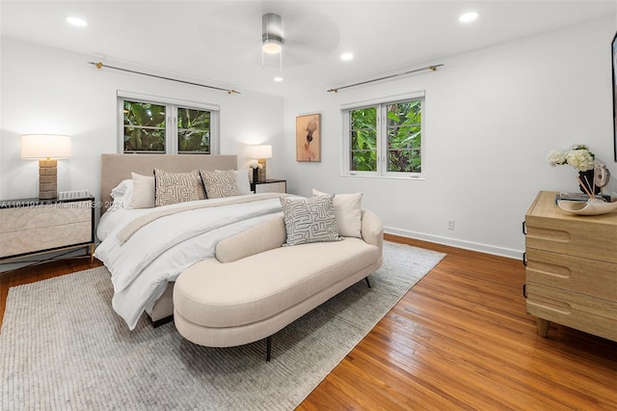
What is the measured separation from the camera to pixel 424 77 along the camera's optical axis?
3.79 metres

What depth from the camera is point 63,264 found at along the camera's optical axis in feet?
10.5

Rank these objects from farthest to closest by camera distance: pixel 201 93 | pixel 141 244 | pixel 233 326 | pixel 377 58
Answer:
pixel 201 93 → pixel 377 58 → pixel 141 244 → pixel 233 326

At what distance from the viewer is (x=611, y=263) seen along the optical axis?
150cm

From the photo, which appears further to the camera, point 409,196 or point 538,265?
point 409,196

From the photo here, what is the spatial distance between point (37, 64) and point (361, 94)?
153 inches

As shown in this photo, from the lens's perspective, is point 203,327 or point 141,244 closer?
point 203,327

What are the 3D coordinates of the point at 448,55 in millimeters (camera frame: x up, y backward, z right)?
(1793, -3520, 1678)

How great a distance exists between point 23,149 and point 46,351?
2.15 metres

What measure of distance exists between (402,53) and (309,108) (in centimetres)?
202

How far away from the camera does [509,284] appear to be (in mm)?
2635

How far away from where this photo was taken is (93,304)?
231cm

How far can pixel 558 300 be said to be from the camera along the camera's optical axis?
1683 millimetres

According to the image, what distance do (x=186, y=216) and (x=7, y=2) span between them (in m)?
2.20

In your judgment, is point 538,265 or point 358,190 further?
point 358,190

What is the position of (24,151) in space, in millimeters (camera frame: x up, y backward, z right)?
(516, -2840, -2740)

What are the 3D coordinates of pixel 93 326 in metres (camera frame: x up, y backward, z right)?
(-0.82, -2.01, -1.46)

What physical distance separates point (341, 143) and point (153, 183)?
2849mm

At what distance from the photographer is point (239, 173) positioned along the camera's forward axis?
4.11 m

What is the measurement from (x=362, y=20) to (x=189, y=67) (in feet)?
7.67

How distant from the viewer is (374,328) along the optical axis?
78.4 inches

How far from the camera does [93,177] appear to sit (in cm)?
351

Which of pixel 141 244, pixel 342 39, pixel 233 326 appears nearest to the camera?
pixel 233 326
